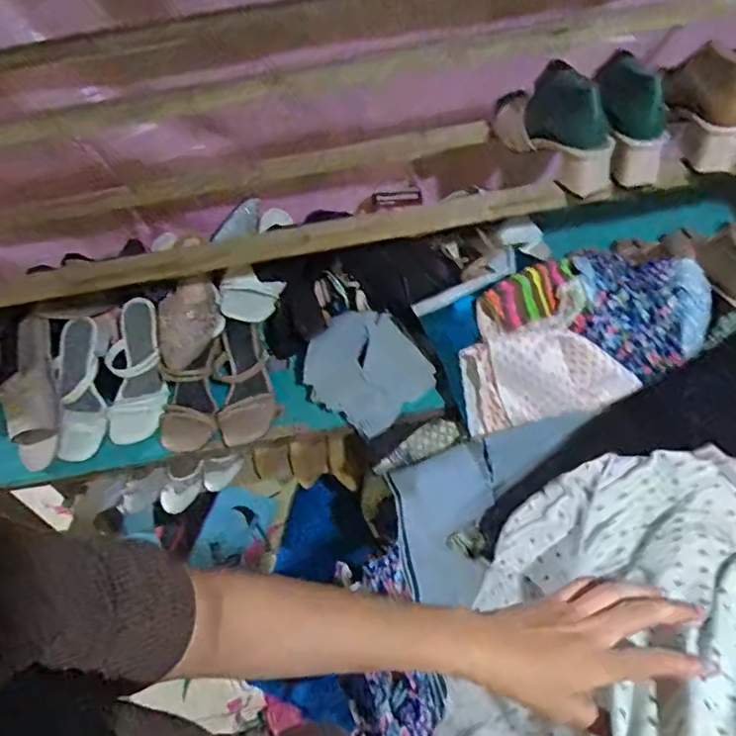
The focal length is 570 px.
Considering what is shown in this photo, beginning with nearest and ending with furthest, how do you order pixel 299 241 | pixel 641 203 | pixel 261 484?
1. pixel 299 241
2. pixel 641 203
3. pixel 261 484

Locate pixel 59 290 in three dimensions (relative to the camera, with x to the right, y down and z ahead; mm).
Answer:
(-407, -102, 749)

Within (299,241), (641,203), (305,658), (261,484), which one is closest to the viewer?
(305,658)

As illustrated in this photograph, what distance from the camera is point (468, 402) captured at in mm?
792

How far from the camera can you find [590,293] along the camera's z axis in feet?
2.45

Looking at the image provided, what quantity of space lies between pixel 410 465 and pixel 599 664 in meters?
0.54

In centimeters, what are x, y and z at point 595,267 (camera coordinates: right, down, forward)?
(30.5, -13.5, 76.4)

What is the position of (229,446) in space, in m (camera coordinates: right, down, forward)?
(-0.202, 0.114, 0.826)

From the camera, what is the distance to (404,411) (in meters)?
0.85

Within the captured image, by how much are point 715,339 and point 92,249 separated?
40.80 inches

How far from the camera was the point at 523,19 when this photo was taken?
2.691ft

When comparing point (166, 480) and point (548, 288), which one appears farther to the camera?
point (166, 480)

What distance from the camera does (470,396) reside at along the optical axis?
78.9cm

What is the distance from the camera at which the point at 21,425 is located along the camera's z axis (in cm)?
87.2

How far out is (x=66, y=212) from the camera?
90.3 cm

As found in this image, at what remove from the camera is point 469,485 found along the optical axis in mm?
819

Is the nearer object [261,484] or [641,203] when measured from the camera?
[641,203]

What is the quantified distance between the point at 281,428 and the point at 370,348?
18.3 cm

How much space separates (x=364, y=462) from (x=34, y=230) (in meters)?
0.74

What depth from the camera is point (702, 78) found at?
27.68 inches

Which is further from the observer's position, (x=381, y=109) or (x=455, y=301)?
(x=381, y=109)

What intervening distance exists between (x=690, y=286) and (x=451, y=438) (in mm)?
391

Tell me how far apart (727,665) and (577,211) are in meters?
0.85
